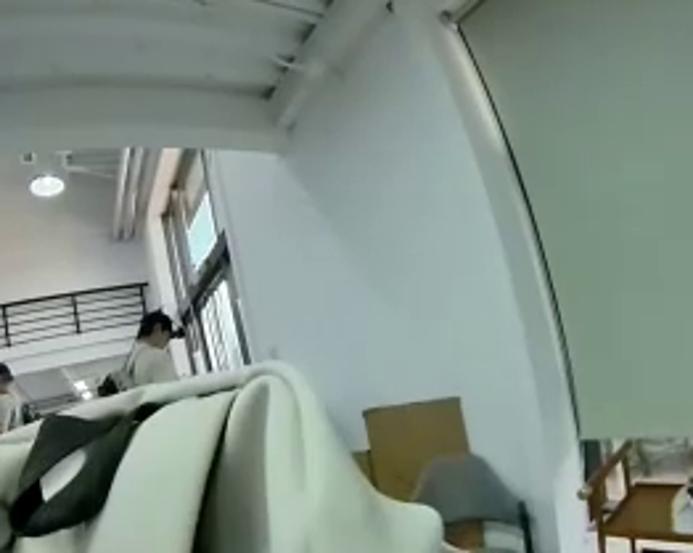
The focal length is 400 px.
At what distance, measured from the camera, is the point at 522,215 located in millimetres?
1489

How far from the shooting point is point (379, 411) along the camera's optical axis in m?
1.843

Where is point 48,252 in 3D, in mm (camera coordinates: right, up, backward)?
(-4864, 669, -5883)

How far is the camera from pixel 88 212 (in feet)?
21.376

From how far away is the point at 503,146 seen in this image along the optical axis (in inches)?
62.33

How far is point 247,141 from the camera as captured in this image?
2403 millimetres

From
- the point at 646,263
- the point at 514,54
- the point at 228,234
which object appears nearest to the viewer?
the point at 646,263

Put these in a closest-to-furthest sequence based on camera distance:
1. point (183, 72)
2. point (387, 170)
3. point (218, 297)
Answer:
point (387, 170) < point (183, 72) < point (218, 297)

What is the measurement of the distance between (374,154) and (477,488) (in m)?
1.511

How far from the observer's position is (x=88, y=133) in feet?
6.043

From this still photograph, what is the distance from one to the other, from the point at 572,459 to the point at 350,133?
1.751 metres

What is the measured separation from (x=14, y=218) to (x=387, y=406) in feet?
23.329

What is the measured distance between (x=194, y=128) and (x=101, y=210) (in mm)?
5724

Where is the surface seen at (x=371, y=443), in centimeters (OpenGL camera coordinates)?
(13.1, -82.1, -186.5)

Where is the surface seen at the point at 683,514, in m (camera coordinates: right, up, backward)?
(0.808, -0.489, -0.657)

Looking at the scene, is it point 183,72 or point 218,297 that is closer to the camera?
point 183,72

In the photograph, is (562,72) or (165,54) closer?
(562,72)

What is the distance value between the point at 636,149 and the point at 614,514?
110.2 cm

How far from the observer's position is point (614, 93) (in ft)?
3.982

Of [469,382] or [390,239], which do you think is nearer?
[469,382]

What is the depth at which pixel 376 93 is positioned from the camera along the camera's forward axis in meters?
1.869

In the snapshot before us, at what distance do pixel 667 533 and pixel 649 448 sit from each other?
1102 mm

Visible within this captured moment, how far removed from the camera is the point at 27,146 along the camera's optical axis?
1708 mm
